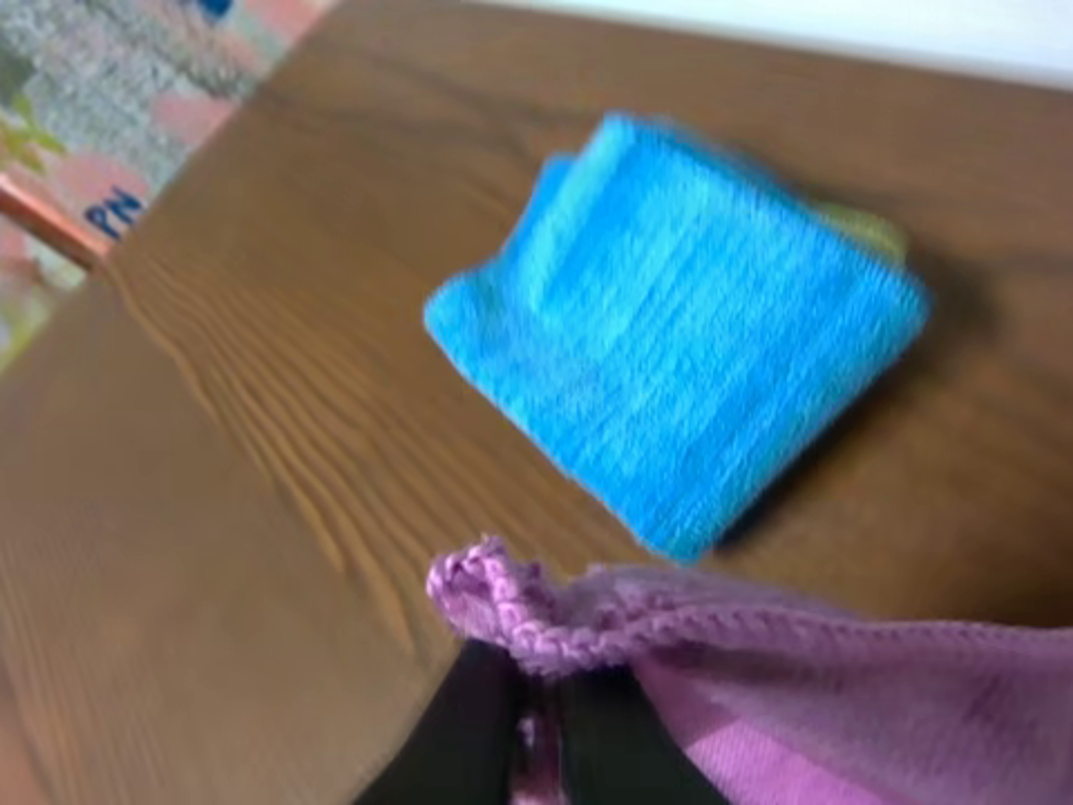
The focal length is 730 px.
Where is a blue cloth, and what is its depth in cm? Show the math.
Position in the image: (678, 323)
Opposite edges: (548, 455), (784, 192)
Size in pixels = √((784 - 548)² + (455 - 192)²) = 353 px
Real size ≈ 12.3 cm
Distance = focal length × real size / size in pixels = 730 × 12.3 / 353 = 25.4 cm
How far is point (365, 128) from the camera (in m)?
0.524
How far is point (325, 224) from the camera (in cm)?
49.1
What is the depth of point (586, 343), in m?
0.280
